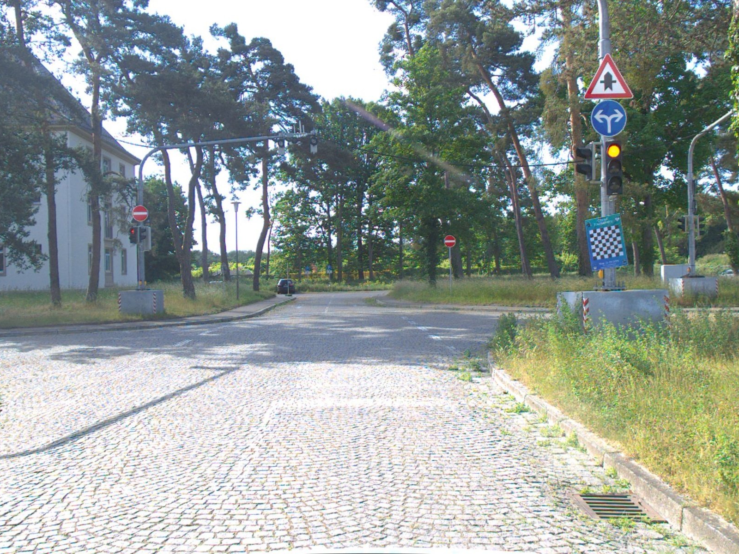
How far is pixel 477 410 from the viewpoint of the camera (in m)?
8.60

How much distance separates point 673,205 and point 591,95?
33341mm

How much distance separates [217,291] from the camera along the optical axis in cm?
3789

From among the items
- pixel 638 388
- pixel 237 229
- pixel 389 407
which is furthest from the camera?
pixel 237 229

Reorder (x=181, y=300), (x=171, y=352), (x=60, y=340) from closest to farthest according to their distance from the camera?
1. (x=171, y=352)
2. (x=60, y=340)
3. (x=181, y=300)

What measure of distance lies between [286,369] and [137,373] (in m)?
2.59

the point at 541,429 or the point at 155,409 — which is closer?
the point at 541,429

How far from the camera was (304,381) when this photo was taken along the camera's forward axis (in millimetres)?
10949

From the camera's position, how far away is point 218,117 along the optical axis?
33866 millimetres

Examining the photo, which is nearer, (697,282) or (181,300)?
(697,282)

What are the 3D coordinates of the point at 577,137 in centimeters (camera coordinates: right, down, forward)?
(1001, -641, 3597)

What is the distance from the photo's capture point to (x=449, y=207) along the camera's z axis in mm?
39829

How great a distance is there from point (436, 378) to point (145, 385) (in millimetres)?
4404

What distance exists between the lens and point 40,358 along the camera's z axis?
1591 centimetres

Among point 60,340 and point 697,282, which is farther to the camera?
point 697,282

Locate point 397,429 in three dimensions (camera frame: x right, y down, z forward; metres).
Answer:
(0.28, 1.45, 7.45)

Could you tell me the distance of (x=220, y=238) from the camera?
2545 inches

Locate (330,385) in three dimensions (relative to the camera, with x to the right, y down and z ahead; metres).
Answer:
(-0.55, 1.46, 10.50)

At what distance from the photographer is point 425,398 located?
9427mm

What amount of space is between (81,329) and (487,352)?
49.8ft

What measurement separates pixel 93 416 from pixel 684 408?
21.4 ft

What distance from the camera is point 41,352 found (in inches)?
667

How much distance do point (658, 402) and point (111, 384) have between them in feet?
26.6
